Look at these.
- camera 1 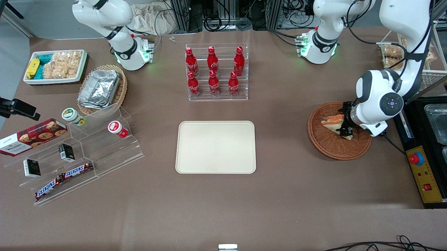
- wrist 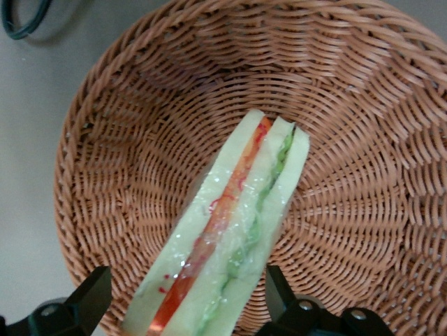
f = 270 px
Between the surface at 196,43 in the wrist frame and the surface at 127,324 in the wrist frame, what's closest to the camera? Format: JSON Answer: {"result": "surface at 127,324 in the wrist frame"}
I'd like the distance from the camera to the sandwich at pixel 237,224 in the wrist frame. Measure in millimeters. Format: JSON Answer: {"result_mm": 147}
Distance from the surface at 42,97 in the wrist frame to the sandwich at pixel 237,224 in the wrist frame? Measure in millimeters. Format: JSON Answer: {"result_mm": 230}
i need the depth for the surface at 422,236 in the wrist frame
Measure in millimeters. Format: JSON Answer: {"result_mm": 185}
